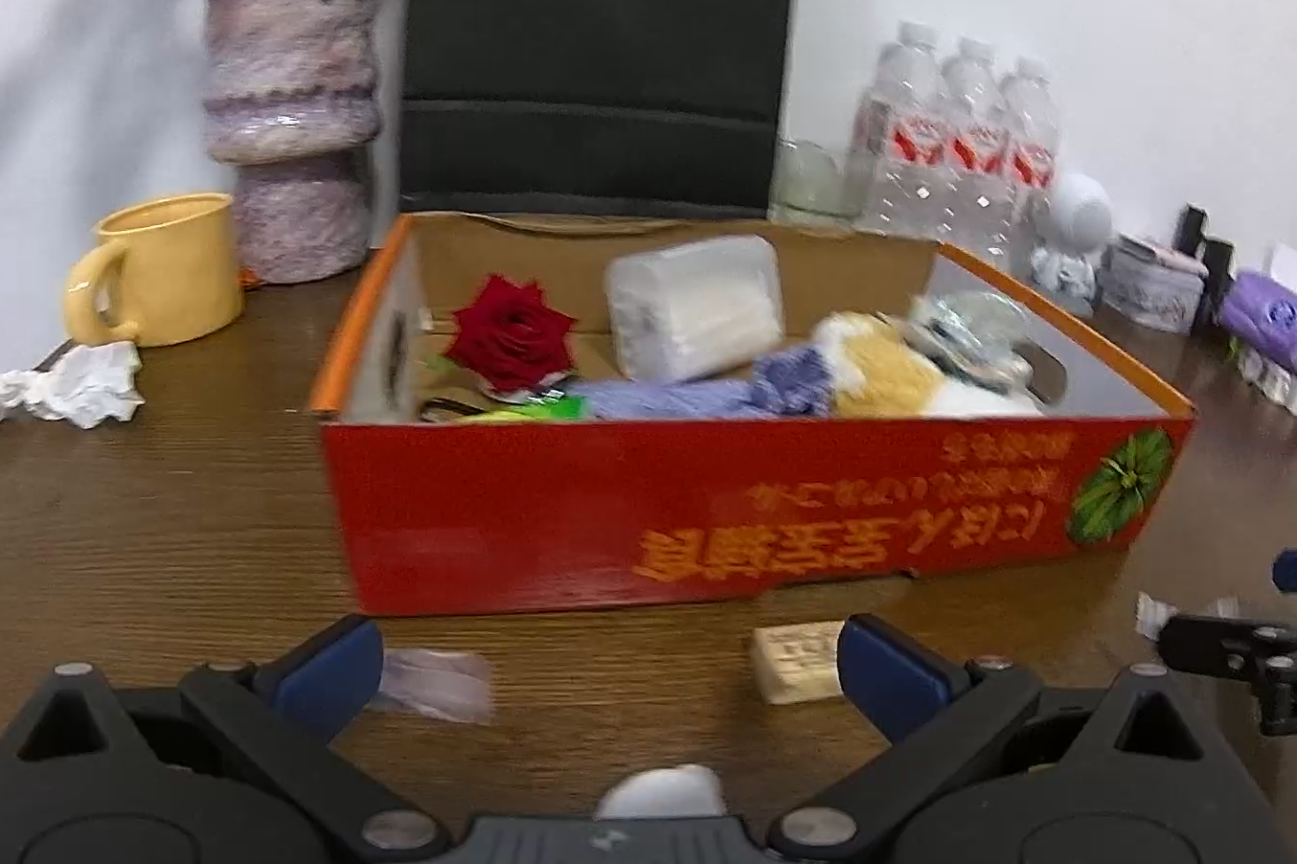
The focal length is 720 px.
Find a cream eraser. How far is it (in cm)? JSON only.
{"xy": [793, 661], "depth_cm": 19.4}
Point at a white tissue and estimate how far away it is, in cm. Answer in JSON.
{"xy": [90, 388], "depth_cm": 29.9}
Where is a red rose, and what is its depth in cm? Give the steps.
Location: (511, 340)
Edge pixels: (473, 302), (548, 377)
Size in the image = sqrt((548 - 473)**2 + (377 - 302)**2) = 106 px
Physical size ~ 4.9 cm
Depth = focal length * physical size / size in the image = 720 * 4.9 / 106 = 33.3 cm
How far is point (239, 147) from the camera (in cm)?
40.1
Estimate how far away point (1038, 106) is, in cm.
50.7
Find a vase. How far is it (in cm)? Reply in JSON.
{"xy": [292, 116], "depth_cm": 40.0}
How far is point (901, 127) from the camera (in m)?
0.504
